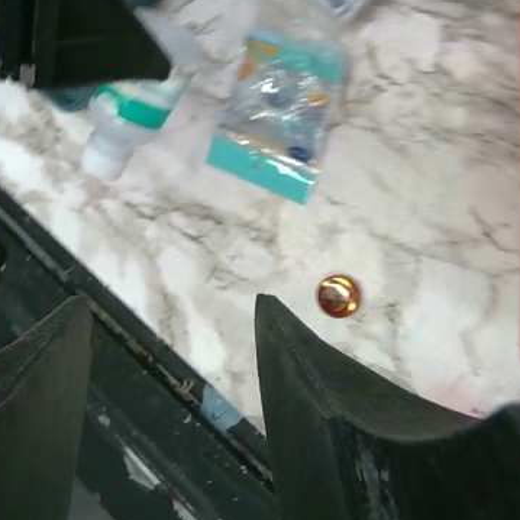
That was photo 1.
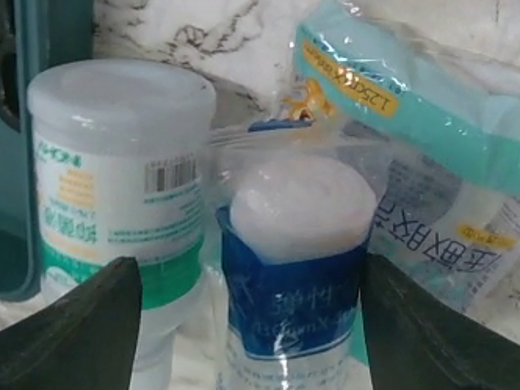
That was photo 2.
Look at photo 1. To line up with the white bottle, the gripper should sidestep left.
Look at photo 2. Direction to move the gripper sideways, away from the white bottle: right.
